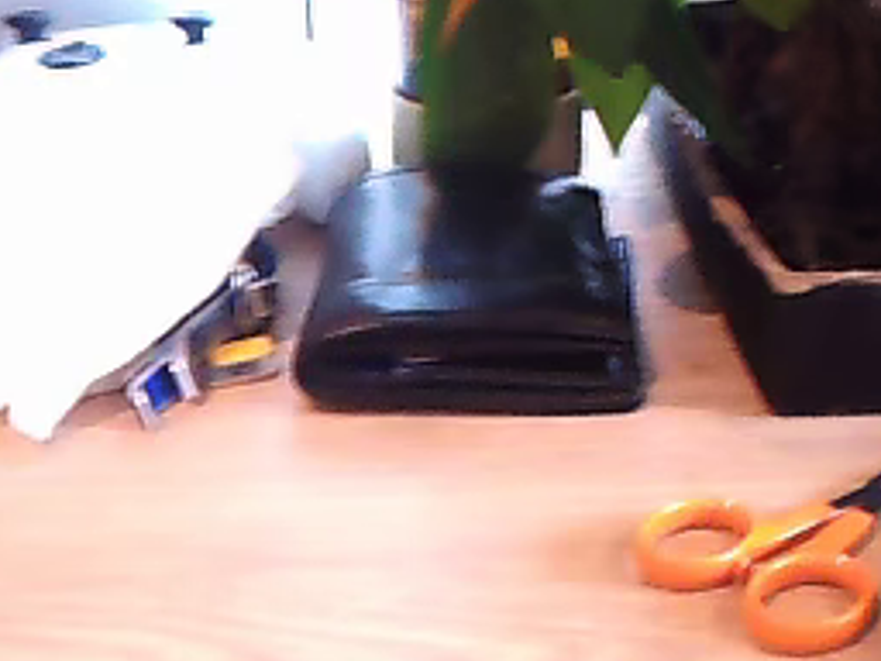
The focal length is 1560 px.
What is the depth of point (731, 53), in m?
0.45
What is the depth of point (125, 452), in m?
0.42
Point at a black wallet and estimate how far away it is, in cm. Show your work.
Pixel: (473, 287)
Edge pixels: (318, 290), (631, 290)
Apparent span = 631 - 318 = 313 px
Real span ≈ 8.7 cm
Depth = focal length · real span / apparent span = 1560 · 8.7 / 313 = 43.4 cm
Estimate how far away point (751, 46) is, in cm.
44.5
